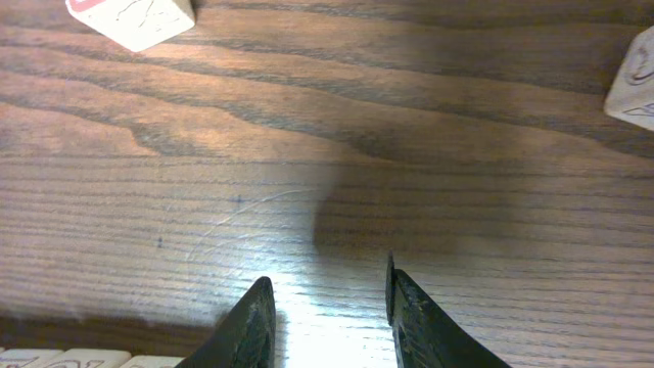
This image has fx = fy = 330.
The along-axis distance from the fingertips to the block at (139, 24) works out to 6.4 cm.
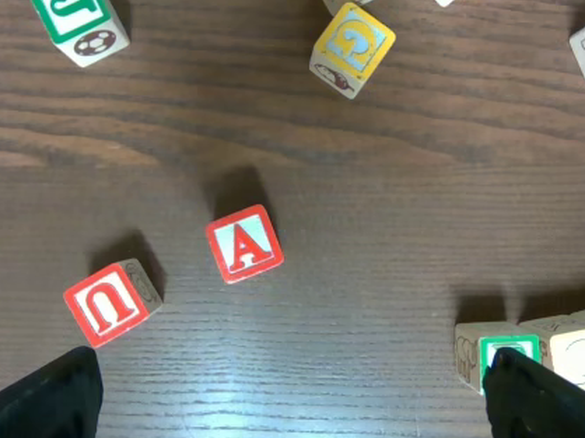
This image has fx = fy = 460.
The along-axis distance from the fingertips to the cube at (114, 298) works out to 10.1 cm.
